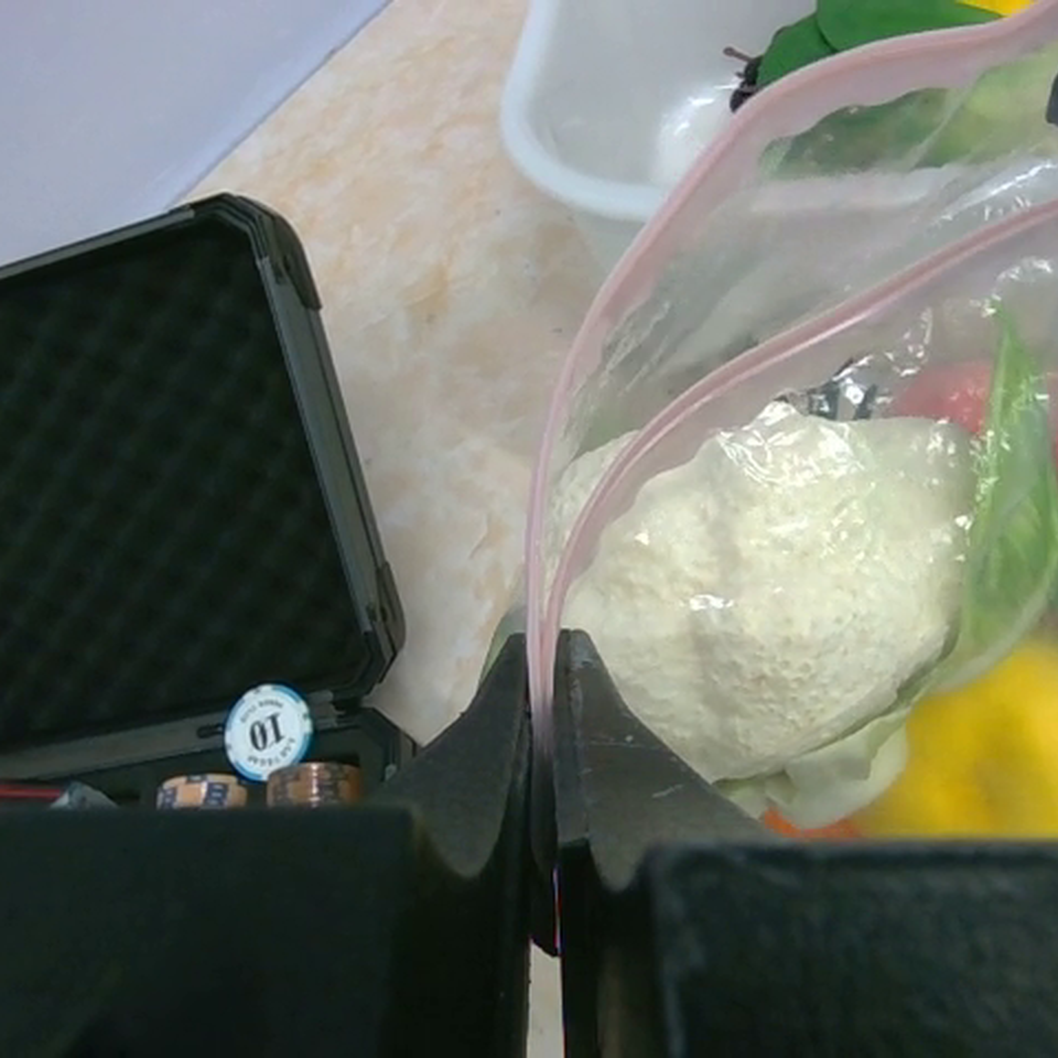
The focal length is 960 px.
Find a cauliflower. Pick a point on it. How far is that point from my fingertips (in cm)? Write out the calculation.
Where the fingertips would meet: at (551, 653), depth ≈ 14.9 cm
Cauliflower: at (765, 589), depth ≈ 15.8 cm
Ahead = object depth − fingertip depth = 15.8 − 14.9 = 0.9 cm
Right of the fingertips ≈ 3.5 cm
Down from the fingertips ≈ -0.9 cm
Total distance = √(ahead² + right² + down²) = √(0.9² + 3.5² + (-0.9)²) = 3.7 cm
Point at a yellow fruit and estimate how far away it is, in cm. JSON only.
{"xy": [1019, 770], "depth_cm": 19.6}
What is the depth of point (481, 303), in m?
0.566
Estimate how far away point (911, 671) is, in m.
0.168
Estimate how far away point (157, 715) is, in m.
0.426
